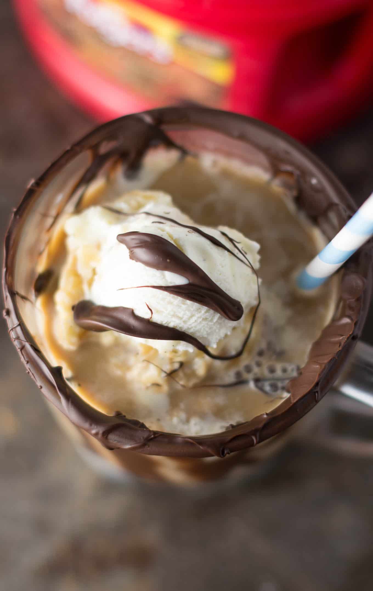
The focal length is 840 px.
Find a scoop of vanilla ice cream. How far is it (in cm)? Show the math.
Pixel: (132, 275)
Opposite edges: (65, 225), (253, 305)
Apparent size = √((253 − 65)² + (305 − 225)²) = 204 px
Real size ≈ 4.9 cm
Depth = focal length × real size ÷ apparent size = 840 × 4.9 ÷ 204 = 20.2 cm
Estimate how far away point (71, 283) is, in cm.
21.6
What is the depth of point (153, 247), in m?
0.188
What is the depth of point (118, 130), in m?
0.225
